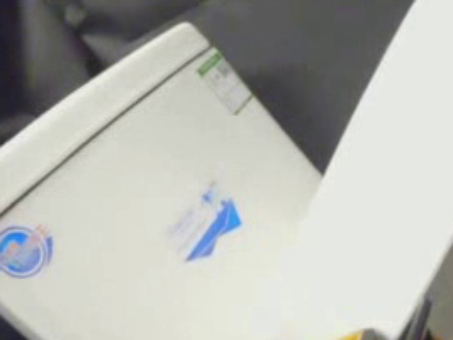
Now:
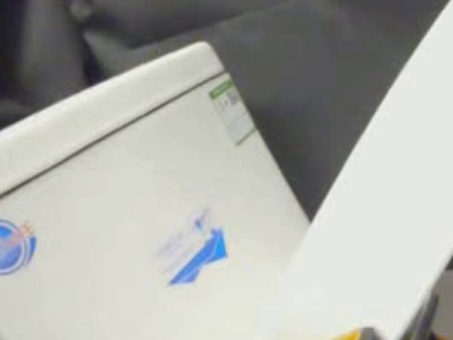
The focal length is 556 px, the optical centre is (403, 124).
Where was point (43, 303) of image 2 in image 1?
[69, 298]
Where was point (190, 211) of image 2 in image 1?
[197, 187]
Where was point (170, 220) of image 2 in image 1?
[178, 198]
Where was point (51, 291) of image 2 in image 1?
[75, 285]
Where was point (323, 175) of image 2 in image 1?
[328, 130]
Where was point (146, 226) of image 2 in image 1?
[158, 208]
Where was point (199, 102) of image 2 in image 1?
[189, 81]
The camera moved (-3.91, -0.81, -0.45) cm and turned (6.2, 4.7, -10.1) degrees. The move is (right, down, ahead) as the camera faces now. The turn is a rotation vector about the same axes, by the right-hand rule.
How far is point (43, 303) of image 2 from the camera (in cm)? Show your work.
Match in image 1: (69, 298)
Lens distortion: too large to triangulate
Depth by eye ≈ 25.4 cm
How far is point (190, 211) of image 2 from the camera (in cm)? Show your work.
Match in image 1: (197, 187)
Lens distortion: too large to triangulate
Depth by eye ≈ 37.4 cm
